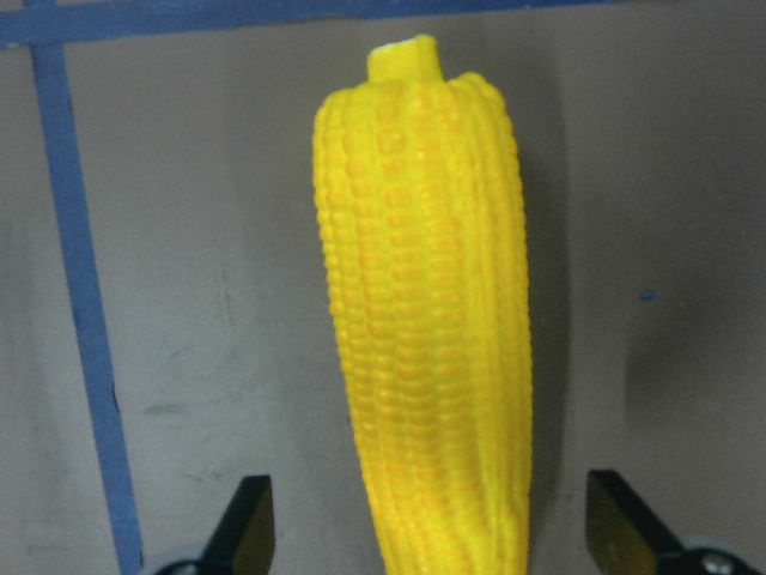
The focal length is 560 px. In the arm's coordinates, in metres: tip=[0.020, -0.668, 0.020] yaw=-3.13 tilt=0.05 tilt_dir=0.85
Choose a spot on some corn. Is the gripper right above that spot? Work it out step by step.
Corn: at (419, 185)
Where the gripper would land: (426, 489)
Gap right in the picture: about -0.001 m
Gap up in the picture: about 0.085 m
Picture right, in the arm's axes = (cos(yaw), sin(yaw)) = (cos(-3.13), sin(-3.13)) = (-1.000, -0.012)
Picture up, in the arm's axes = (-sin(yaw), cos(yaw)) = (0.012, -1.000)
Move = gap right * picture right + gap up * picture up = -0.001 * (-1.000, -0.012) + 0.085 * (0.012, -1.000) = (0.002, -0.085) m
Target = tip + move = (0.020, -0.668) + (0.002, -0.085) = (0.022, -0.753) m
Distance to move = sqrt(0.002^2 + (-0.085)^2) = 0.085 m
Lined up (within 0.02 m)? 0.085 >= 0.02, so no
